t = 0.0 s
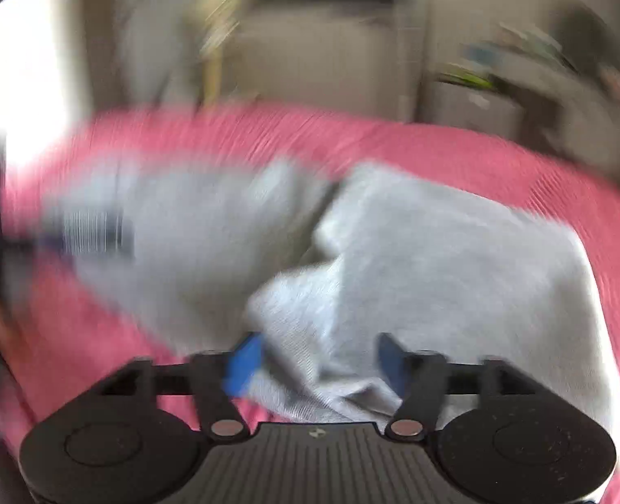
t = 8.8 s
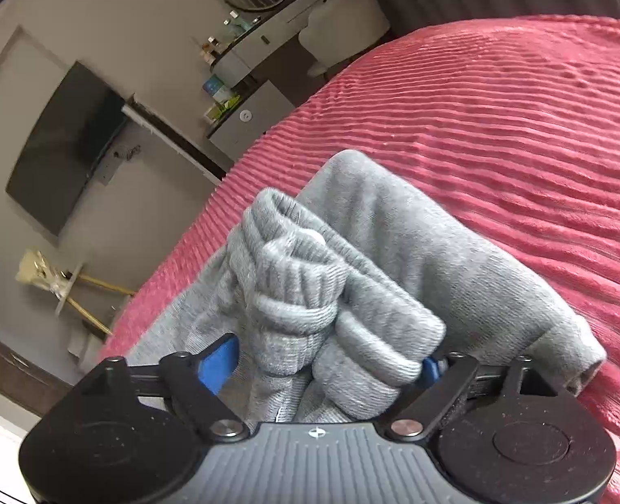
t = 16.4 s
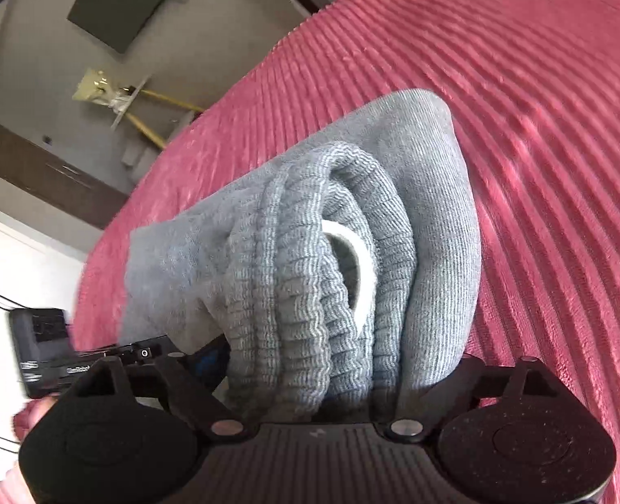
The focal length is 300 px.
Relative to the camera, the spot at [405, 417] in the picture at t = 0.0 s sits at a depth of 5.9 cm.
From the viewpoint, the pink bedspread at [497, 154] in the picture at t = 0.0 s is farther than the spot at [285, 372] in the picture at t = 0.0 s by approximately 27.7 cm.
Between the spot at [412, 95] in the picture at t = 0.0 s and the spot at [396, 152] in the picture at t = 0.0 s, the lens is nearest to the spot at [396, 152] in the picture at t = 0.0 s.
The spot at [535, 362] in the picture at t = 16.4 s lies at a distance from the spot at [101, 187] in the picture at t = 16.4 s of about 317.3 cm.
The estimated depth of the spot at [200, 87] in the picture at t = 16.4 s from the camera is 174.5 cm.
